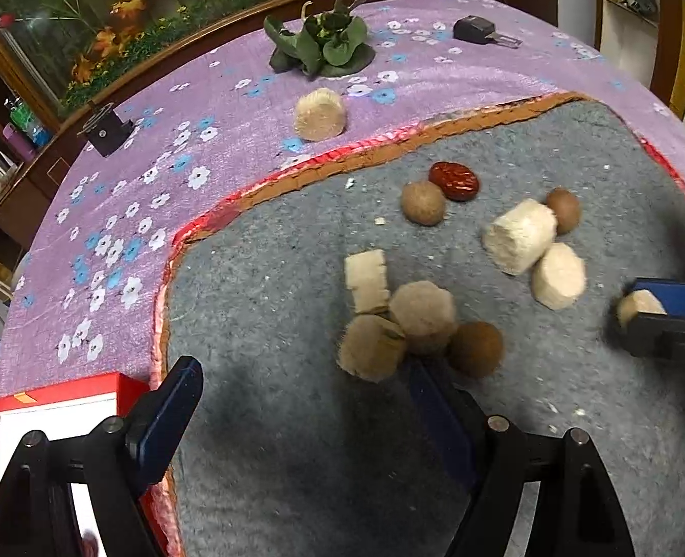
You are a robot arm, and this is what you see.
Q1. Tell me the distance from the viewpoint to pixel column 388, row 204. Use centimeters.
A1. around 17.1cm

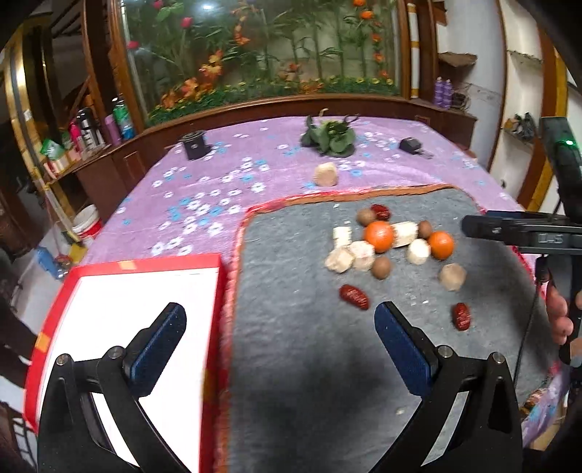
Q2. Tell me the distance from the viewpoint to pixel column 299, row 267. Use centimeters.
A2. around 23.5cm

